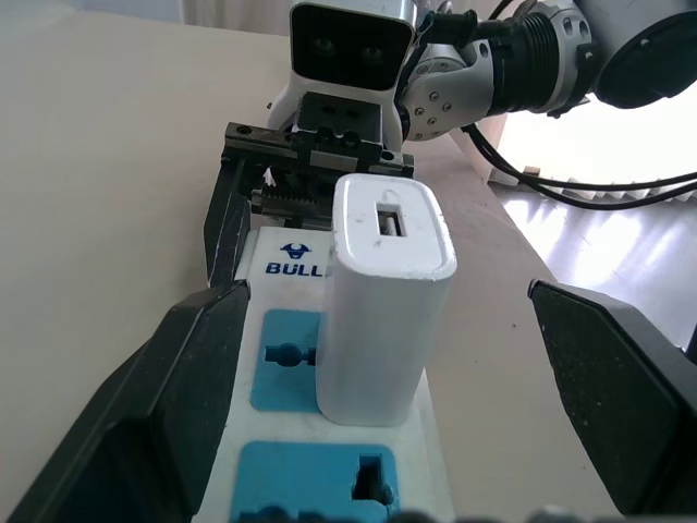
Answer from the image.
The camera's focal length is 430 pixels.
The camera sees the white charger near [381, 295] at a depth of 9 cm.
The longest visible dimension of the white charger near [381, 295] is 6 cm.
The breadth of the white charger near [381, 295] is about 2 cm.
